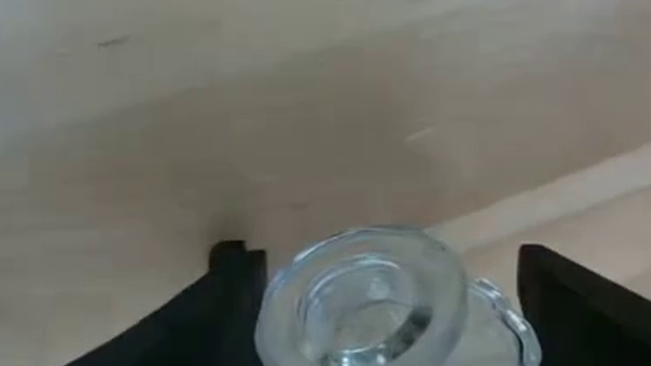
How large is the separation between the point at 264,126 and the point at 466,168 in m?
0.04

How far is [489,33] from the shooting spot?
4.11 inches

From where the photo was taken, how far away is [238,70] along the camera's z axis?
93 mm

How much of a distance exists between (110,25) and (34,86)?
15 mm

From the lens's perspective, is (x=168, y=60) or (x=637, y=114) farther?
(x=637, y=114)

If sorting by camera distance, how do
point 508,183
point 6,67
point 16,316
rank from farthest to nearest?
point 508,183 > point 16,316 > point 6,67

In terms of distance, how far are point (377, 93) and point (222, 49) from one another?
0.097ft

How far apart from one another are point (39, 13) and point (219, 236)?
4.8 centimetres

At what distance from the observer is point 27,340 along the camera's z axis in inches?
4.11

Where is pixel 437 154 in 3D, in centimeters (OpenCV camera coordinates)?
(2.3, -0.6, 11.4)

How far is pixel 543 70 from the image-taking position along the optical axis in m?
0.11

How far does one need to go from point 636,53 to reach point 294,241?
83 millimetres

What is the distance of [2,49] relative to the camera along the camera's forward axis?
0.264ft

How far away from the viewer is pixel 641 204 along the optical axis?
0.469 feet

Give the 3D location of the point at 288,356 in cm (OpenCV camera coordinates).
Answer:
(-0.7, 3.3, 10.7)

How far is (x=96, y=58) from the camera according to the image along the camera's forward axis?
8.5 cm

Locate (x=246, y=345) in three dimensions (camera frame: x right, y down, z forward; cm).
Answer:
(-1.2, 2.4, 8.5)

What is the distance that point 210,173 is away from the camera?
10.0 cm

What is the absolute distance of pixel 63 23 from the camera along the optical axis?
0.08m

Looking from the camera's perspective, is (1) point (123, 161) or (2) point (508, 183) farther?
(2) point (508, 183)

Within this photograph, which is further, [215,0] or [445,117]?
[445,117]

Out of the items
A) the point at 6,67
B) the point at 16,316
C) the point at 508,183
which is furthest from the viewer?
the point at 508,183

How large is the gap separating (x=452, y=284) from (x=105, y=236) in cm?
6.6
